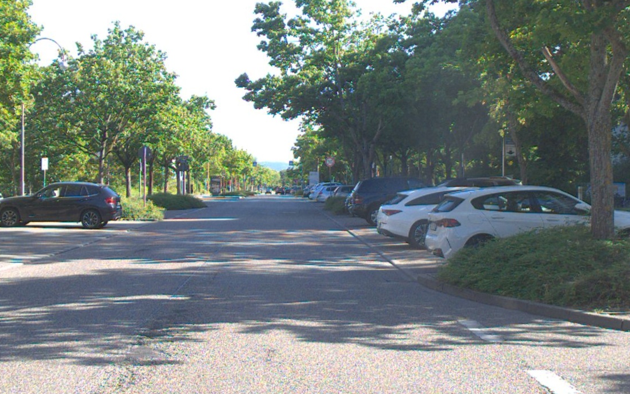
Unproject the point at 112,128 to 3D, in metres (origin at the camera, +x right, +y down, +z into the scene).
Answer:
(-13.46, -4.32, 61.28)

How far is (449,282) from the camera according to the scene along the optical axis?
1417cm

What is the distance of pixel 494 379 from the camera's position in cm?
749

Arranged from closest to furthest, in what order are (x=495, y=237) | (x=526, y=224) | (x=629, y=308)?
(x=629, y=308) < (x=495, y=237) < (x=526, y=224)

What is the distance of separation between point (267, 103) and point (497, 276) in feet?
121

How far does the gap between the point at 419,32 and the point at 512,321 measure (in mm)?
43299

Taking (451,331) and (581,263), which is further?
(581,263)

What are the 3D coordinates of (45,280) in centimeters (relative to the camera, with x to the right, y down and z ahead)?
(-453, 134, 1551)

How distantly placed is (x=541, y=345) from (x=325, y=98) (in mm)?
43843

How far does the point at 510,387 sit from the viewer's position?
287 inches

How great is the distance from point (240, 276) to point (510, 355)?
8.02m

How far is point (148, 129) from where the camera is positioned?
212 ft

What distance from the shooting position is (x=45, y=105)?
58419 mm

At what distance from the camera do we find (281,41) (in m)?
48.5

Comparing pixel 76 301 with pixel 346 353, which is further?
pixel 76 301

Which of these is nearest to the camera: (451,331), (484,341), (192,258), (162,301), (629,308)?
(484,341)

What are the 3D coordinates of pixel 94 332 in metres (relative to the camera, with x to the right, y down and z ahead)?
(-2.31, 1.36, 9.70)

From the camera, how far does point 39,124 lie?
6079cm

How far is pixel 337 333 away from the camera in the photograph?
32.2ft

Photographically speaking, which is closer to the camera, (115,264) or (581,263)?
(581,263)

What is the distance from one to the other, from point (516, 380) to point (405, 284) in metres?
7.42

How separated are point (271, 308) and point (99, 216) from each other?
69.8ft

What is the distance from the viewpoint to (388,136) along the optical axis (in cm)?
6019
